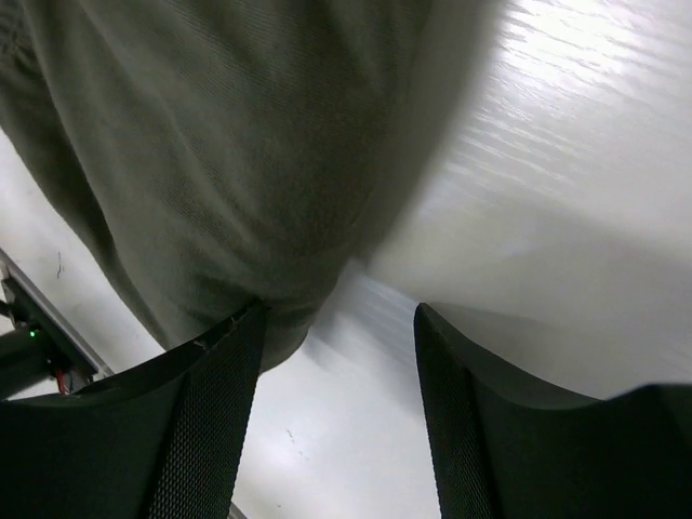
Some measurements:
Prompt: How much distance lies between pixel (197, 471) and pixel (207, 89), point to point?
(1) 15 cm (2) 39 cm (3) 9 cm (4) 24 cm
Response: (3) 9 cm

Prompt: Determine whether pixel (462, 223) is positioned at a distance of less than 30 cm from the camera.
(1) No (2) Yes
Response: (2) Yes

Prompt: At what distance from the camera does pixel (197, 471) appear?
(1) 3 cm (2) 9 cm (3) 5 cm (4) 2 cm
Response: (2) 9 cm

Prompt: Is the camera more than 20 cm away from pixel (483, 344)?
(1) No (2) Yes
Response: (1) No

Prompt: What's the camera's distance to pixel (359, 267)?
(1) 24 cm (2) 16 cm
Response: (2) 16 cm

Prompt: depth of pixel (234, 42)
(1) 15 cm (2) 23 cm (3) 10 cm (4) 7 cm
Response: (3) 10 cm

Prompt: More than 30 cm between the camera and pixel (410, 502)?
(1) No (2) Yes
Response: (1) No

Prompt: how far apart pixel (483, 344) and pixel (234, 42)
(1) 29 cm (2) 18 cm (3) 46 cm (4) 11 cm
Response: (4) 11 cm

